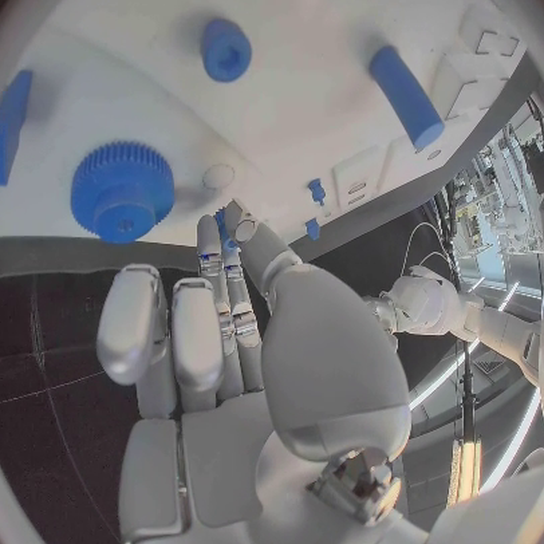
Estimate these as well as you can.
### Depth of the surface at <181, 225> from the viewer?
6.0 inches

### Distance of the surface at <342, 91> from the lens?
3.1 inches

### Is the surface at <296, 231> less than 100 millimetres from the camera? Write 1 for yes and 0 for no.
0

